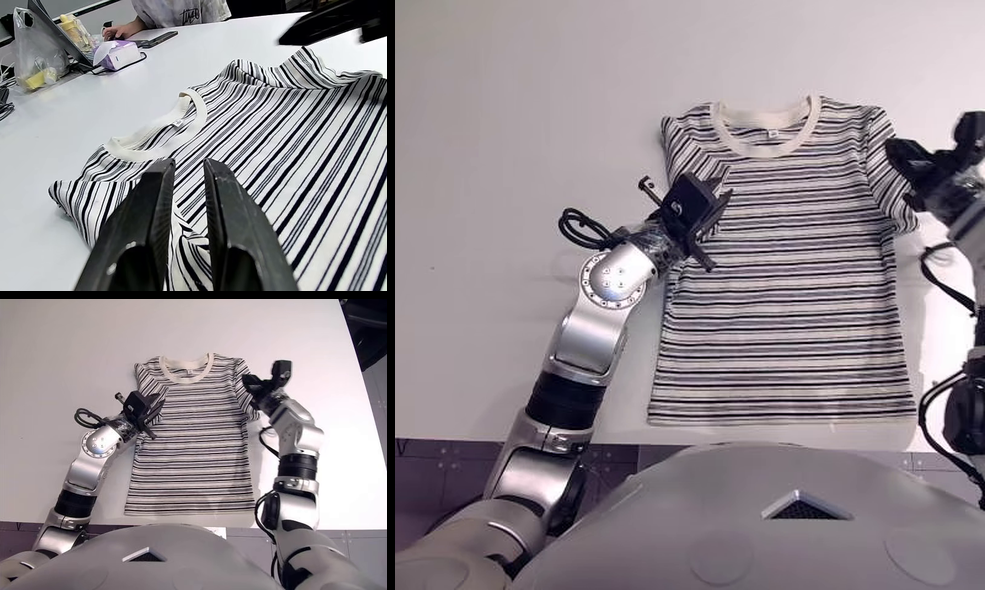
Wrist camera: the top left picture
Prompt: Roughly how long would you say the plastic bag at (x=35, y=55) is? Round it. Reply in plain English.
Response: It comes to about 0.21m.

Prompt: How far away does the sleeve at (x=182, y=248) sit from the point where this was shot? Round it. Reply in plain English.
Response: About 0.13m from the camera.

